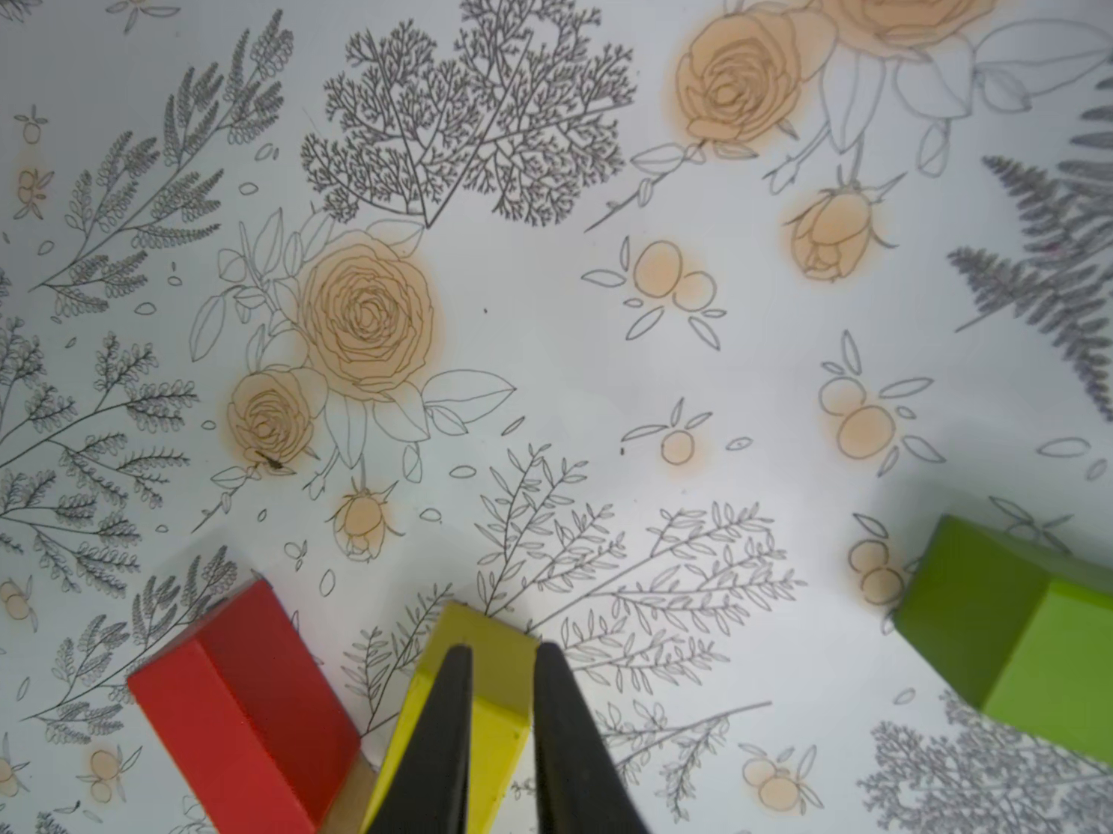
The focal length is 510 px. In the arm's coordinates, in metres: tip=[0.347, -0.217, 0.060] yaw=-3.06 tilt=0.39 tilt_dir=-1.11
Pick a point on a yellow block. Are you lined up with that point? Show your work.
Yellow block: pixel (499, 705)
Where the gripper would land: (520, 555)
Error right in the picture ~ -0.003 m
Error up in the picture ~ -0.023 m
Picture right, in the arm's axes = (cos(yaw), sin(yaw)) = (cos(-3.06), sin(-3.06)) = (-0.997, -0.082)
Picture up, in the arm's axes = (-sin(yaw), cos(yaw)) = (0.082, -0.997)
Move = error right * picture right + error up * picture up = -0.003 * (-0.997, -0.082) + (-0.023) * (0.082, -0.997) = (0.001, 0.023) m
Goal = tip + move = (0.347, -0.217) + (0.001, 0.023) = (0.348, -0.194) m
Distance to move = sqrt(0.001**2 + 0.023**2) = 0.023 m
Lined up (within 0.02 m)? 0.023 >= 0.02, so no
